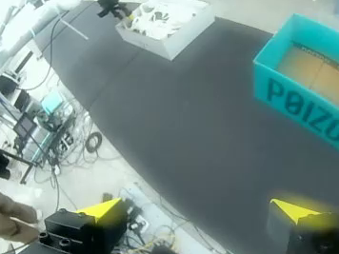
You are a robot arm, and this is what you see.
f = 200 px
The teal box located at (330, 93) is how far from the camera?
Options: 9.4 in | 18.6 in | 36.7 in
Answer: 18.6 in
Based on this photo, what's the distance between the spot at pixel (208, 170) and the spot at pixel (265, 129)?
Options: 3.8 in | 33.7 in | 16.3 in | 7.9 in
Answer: 7.9 in
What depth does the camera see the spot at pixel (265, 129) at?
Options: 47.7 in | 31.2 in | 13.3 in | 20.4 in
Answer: 20.4 in
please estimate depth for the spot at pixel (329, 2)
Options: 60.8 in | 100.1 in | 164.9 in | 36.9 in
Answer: 60.8 in
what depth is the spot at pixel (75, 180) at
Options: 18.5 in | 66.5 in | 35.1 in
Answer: 66.5 in
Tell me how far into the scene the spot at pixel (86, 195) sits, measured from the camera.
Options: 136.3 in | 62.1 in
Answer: 62.1 in
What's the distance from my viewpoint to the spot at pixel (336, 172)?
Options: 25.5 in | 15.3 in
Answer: 15.3 in
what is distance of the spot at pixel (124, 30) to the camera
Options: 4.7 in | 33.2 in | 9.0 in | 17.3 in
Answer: 33.2 in
